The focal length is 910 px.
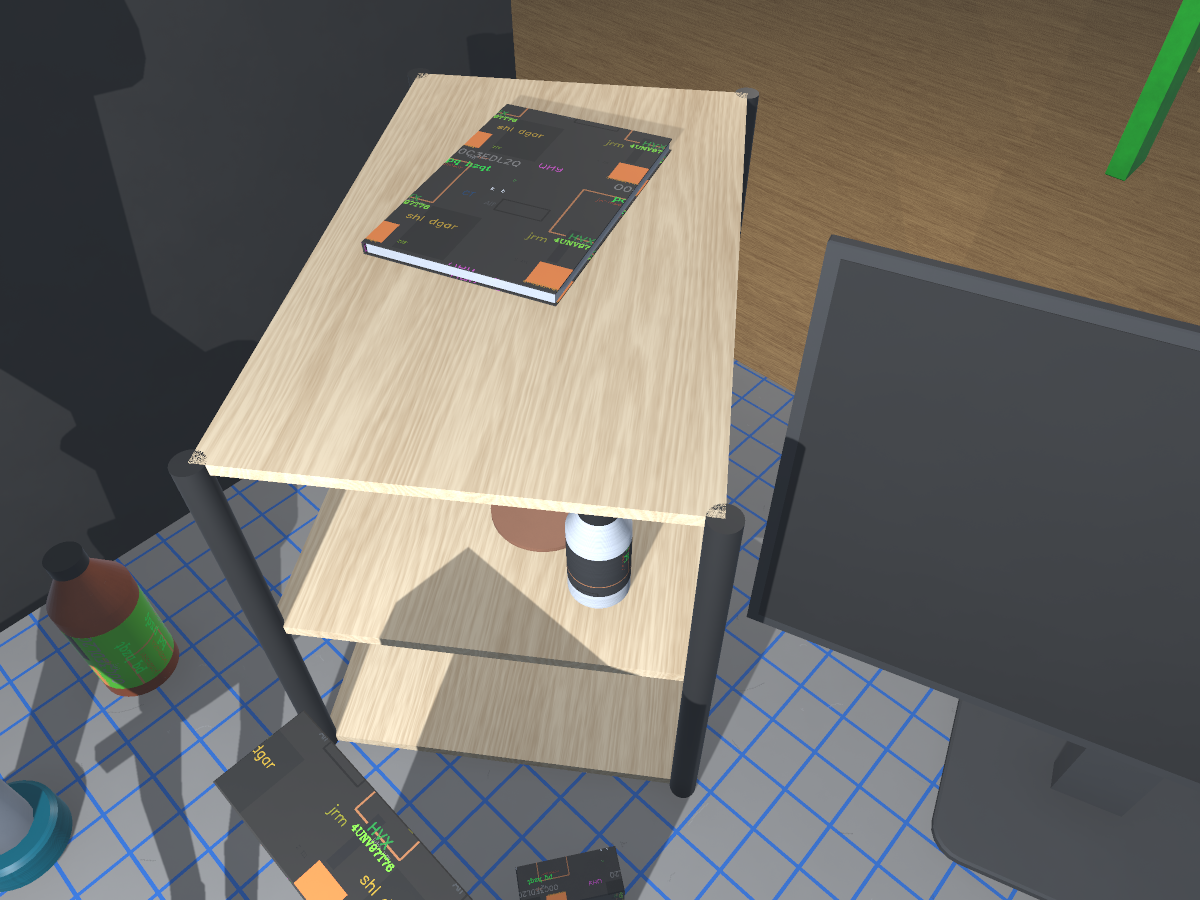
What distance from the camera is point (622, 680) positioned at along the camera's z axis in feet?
2.70

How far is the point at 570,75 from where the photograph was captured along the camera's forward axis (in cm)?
309.6

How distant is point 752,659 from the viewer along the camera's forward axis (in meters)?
0.85

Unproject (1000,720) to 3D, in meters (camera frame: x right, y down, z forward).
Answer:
(0.351, 0.237, 0.794)

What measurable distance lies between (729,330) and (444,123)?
36.2 cm

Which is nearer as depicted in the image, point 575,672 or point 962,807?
point 962,807

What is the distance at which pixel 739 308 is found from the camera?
88.13 inches

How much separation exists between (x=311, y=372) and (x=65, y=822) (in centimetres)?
45.1

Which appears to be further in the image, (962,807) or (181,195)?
(181,195)

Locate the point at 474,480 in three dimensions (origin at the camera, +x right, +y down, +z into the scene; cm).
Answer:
(-7.2, 1.7, 51.9)

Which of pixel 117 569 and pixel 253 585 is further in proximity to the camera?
pixel 117 569

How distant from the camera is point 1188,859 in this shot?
71.5 centimetres

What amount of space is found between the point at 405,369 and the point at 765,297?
179.9 centimetres

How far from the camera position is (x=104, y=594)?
74.1cm

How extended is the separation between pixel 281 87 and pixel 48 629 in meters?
0.58

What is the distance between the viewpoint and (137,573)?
91.3 cm

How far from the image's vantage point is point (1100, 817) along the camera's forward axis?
2.419 feet

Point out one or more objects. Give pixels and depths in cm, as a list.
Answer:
- book (522, 203): 69.4 cm
